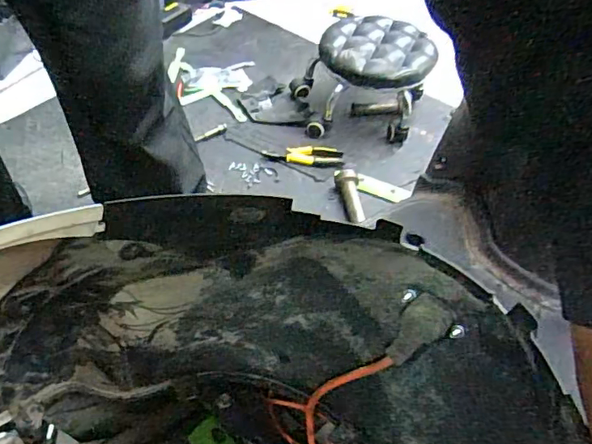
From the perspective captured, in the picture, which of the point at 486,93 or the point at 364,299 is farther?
the point at 486,93

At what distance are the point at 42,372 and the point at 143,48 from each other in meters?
0.385

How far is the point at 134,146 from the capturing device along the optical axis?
0.673 metres

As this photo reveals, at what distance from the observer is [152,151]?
0.679 meters

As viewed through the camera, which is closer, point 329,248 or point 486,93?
point 329,248

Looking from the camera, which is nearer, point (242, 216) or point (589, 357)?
point (589, 357)

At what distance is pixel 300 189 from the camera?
1.244 meters

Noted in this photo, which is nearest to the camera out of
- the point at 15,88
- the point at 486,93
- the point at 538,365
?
the point at 538,365

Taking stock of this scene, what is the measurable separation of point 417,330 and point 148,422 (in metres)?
0.278

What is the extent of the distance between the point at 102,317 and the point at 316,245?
178 millimetres

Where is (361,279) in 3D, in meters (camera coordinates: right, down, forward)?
(0.046, 0.043, 0.395)

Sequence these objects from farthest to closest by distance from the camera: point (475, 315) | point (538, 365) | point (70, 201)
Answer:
point (70, 201)
point (475, 315)
point (538, 365)

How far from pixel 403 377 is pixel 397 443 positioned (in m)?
0.058

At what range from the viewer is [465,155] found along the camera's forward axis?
2.586 ft

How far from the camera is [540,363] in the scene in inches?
12.01

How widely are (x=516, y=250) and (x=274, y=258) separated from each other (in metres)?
0.403

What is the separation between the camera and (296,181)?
49.21 inches

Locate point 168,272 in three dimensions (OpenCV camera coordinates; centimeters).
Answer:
(-9.5, 3.8, 37.0)

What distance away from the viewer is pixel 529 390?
1.042ft

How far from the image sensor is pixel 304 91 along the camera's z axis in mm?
1420

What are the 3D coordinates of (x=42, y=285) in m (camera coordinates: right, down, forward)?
(-0.181, 0.046, 0.341)

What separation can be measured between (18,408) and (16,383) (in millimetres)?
28

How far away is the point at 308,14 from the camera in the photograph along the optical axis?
1.919m
